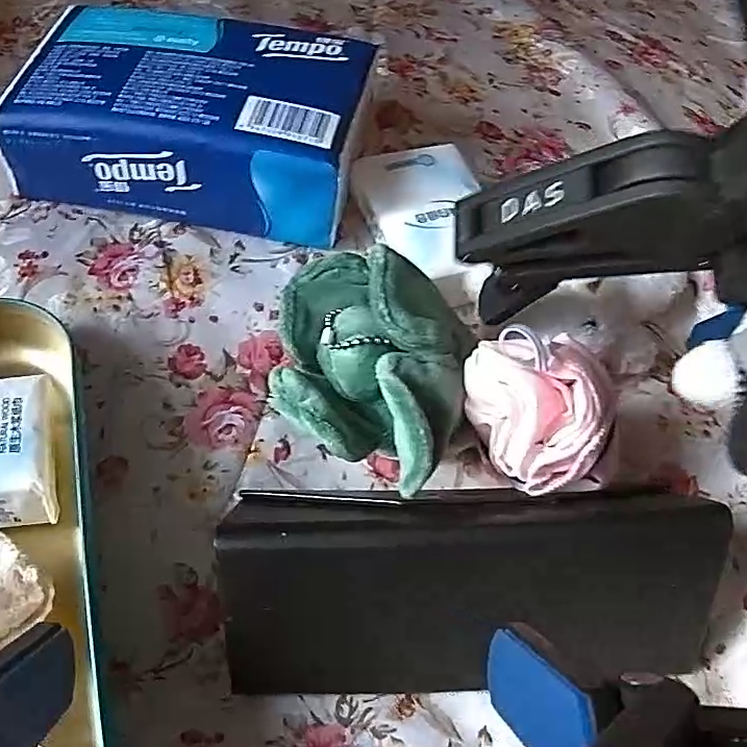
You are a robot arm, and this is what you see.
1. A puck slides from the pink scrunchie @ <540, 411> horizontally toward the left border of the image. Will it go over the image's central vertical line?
yes
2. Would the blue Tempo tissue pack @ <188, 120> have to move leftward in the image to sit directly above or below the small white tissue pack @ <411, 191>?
no
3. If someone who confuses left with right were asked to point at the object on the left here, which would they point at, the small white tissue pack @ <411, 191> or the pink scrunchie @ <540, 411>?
the pink scrunchie
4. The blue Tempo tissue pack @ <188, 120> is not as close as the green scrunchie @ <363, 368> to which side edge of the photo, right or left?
right
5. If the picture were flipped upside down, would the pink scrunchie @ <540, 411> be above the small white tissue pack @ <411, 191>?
yes
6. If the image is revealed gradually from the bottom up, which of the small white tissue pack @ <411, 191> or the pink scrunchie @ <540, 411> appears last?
the small white tissue pack
